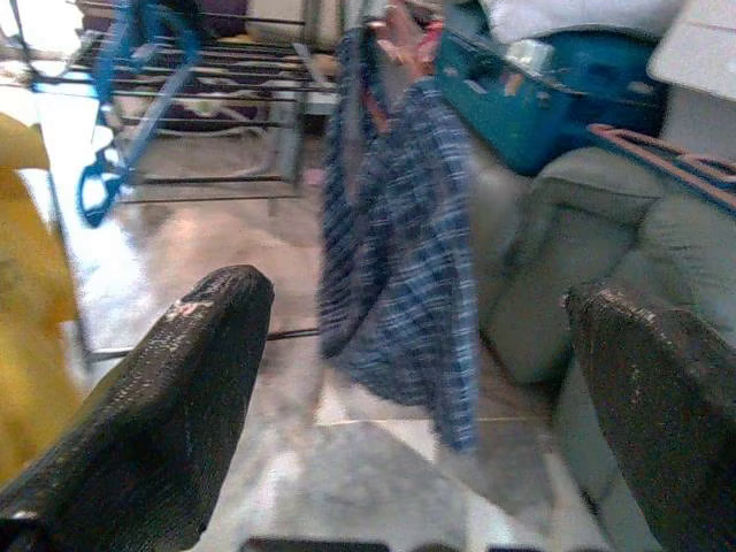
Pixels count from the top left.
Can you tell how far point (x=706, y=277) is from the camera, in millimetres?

554 mm.

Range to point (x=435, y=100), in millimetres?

378 mm.

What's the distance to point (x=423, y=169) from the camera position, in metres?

0.401 m.

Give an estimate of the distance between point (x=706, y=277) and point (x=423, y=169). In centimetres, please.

39.9 cm.

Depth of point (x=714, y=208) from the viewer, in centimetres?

58.1 cm.

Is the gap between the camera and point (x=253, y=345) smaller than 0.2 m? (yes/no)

Yes.

